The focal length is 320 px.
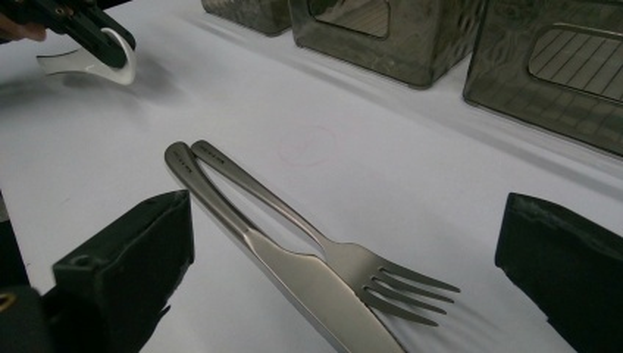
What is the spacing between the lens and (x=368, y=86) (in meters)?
0.25

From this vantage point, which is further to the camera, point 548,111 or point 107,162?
point 107,162

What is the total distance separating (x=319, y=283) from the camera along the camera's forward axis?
5.83 inches

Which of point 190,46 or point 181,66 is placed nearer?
point 181,66

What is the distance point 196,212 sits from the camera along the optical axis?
18.9 cm

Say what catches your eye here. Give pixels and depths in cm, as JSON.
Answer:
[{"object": "steel knife", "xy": [294, 280], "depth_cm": 15.1}, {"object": "steel fork", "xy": [329, 246], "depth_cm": 16.1}]

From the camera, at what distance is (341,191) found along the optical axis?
0.603 feet

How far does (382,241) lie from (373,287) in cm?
2.5

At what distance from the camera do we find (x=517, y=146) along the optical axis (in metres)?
0.19

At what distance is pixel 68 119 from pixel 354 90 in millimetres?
254

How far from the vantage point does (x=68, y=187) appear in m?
0.22

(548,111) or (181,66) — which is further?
(181,66)

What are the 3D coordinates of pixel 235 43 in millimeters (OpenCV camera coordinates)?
(-81, -142, 341)

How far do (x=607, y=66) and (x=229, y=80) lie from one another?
0.956 feet

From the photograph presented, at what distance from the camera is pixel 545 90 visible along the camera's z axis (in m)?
0.18

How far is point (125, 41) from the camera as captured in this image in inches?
10.05

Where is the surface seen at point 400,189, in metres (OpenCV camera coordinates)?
(0.050, 0.007, 0.180)

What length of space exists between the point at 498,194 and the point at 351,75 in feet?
0.49
